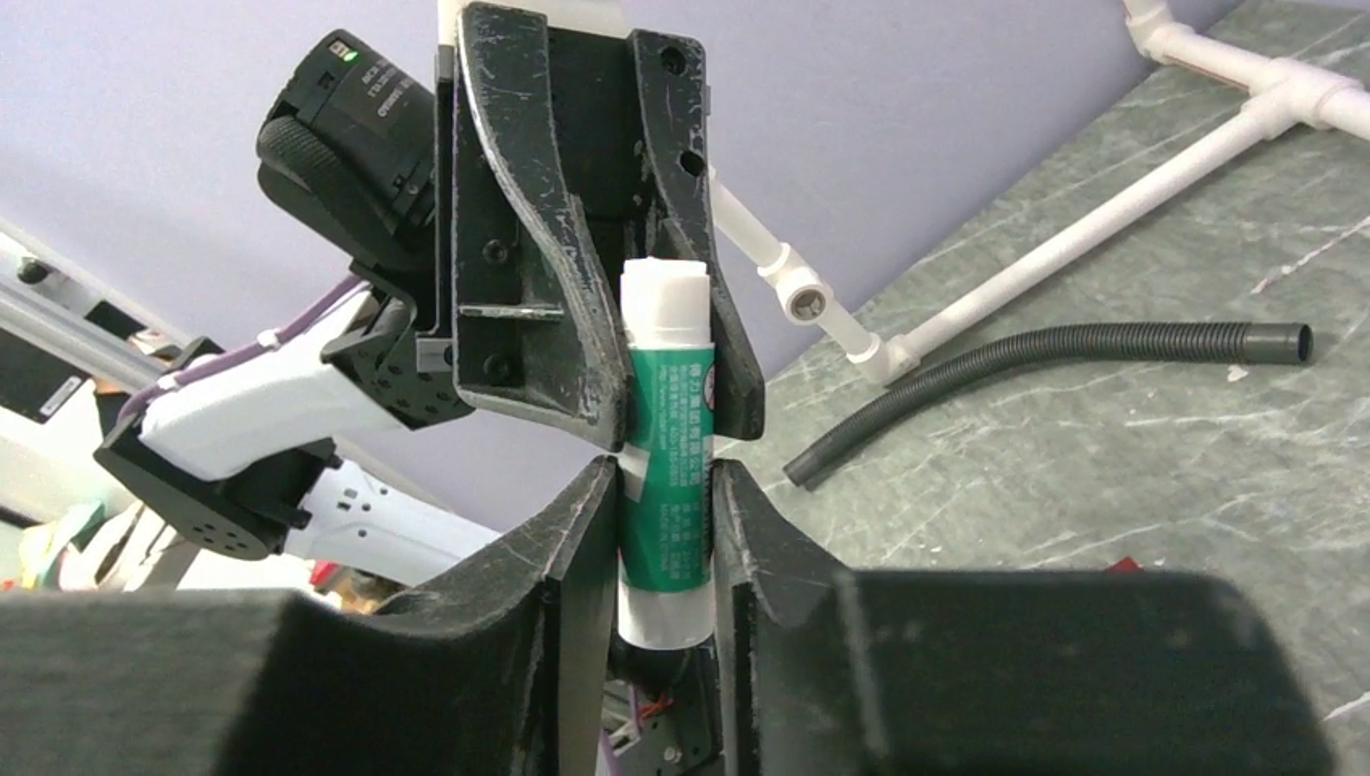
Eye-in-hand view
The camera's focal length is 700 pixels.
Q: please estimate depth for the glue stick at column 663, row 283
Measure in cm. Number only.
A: 13.3
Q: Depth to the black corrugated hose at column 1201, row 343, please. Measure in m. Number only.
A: 0.448
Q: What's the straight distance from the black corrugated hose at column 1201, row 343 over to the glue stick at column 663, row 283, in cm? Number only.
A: 45.7
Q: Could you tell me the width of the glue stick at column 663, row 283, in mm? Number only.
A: 17
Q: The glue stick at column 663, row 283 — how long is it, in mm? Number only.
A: 77
